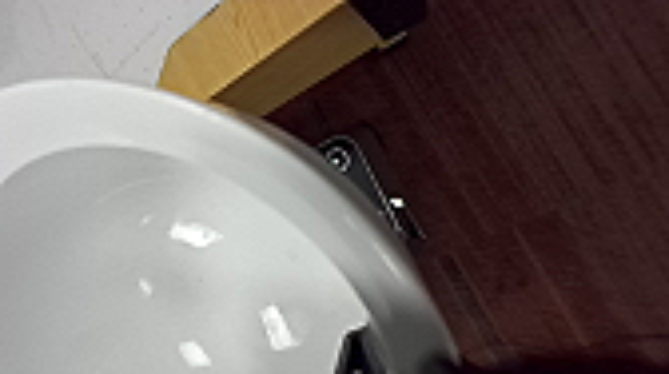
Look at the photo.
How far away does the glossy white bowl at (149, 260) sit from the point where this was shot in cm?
About 17.9 cm.

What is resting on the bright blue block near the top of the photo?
The block isn't blue; it's yellowish tan.

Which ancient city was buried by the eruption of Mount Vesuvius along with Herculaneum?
Pompeii

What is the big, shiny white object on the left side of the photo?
It is a white bowl or basin.

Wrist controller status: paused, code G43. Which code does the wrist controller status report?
The wrist controller reports code G43.

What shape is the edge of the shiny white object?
Curved, like part of a circle

